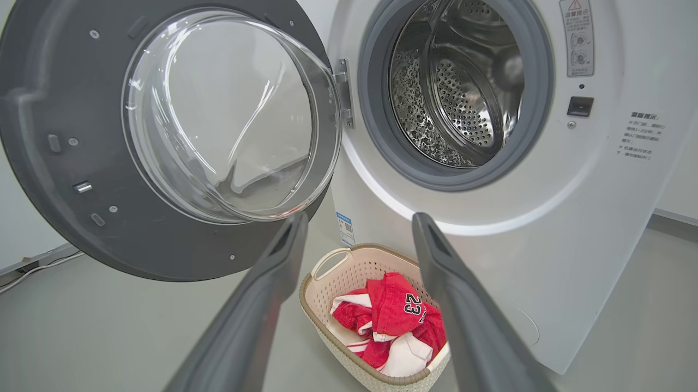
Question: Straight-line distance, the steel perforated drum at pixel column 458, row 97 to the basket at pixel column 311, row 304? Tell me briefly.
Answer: Roughly 681 millimeters in a straight line.

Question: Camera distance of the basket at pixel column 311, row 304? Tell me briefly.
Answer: Roughly 547 millimeters from the viewpoint.

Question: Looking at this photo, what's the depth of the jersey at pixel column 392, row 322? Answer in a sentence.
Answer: It's roughly 499 millimeters from the lens.

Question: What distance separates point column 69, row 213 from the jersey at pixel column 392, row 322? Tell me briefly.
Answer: Around 477 millimeters, point to point.

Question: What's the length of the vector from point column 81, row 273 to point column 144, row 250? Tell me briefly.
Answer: Close to 979 millimeters.

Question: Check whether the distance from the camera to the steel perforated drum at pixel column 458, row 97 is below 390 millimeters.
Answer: no

